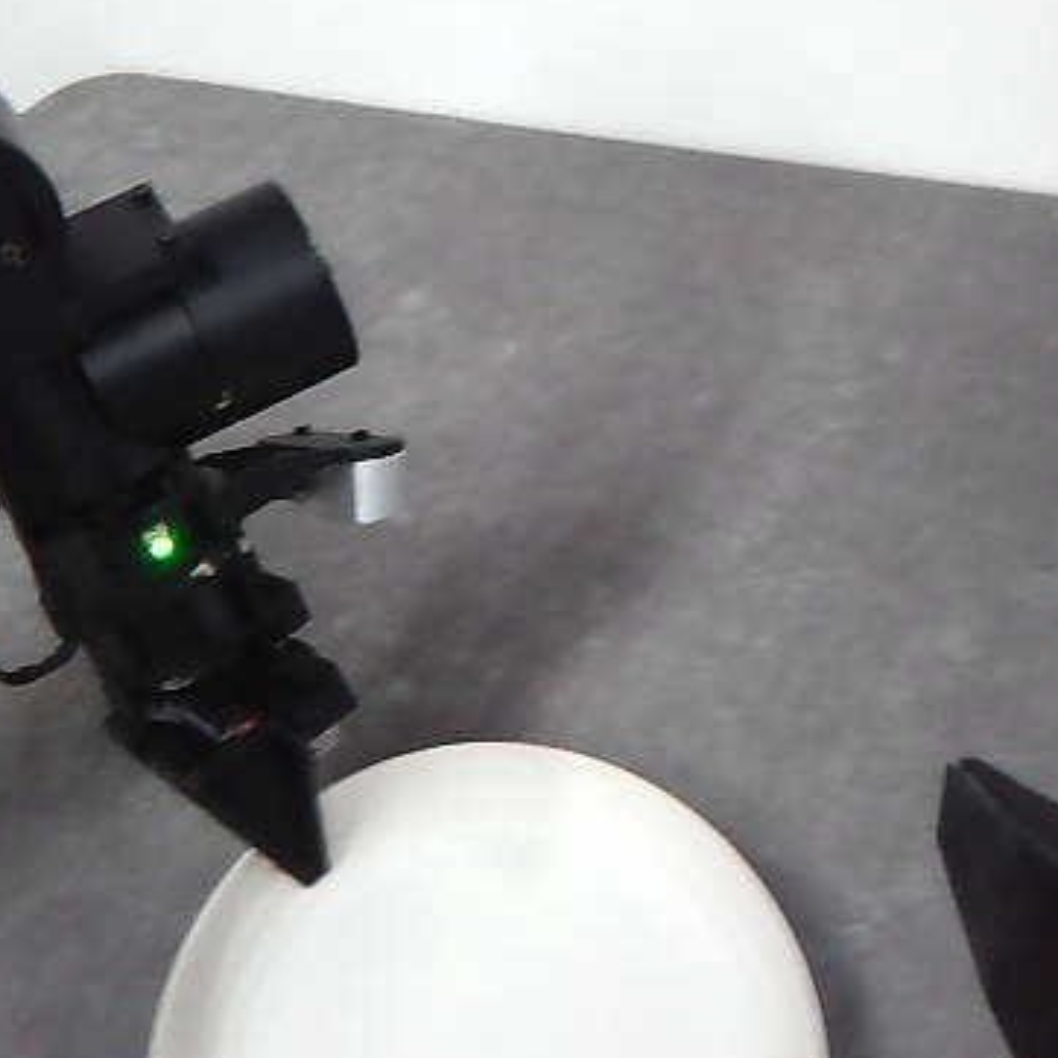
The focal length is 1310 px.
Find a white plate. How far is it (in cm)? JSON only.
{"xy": [539, 989], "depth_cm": 44.6}
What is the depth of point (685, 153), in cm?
84.1
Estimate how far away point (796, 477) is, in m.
0.62
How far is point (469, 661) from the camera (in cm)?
56.3
